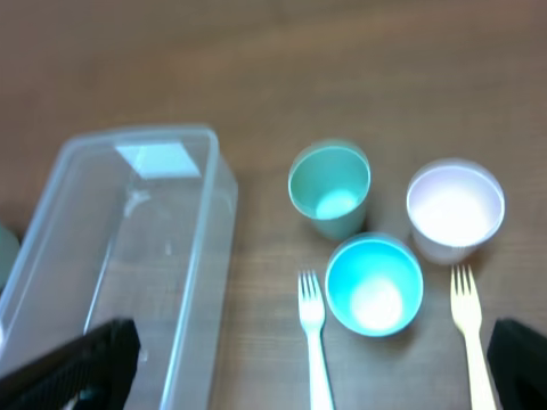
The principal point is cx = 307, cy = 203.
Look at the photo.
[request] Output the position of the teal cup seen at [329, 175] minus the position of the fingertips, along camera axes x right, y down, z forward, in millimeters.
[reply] (23, -64, 296)
